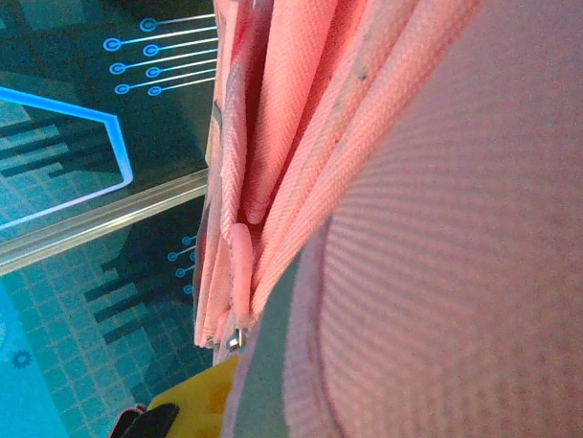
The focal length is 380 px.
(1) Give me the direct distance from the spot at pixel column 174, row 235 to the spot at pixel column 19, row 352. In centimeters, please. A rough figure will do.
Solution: They're about 33 centimeters apart.
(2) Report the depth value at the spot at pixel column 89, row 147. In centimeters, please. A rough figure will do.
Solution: Roughly 53 centimeters.
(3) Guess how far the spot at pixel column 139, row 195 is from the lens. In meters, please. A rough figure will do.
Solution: Estimated at 0.74 meters.
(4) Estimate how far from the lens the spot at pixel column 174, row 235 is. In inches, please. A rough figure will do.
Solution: Maybe 30 inches.
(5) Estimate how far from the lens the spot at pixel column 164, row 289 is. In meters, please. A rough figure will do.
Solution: Roughly 0.73 meters.
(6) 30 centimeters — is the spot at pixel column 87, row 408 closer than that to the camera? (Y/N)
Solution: N
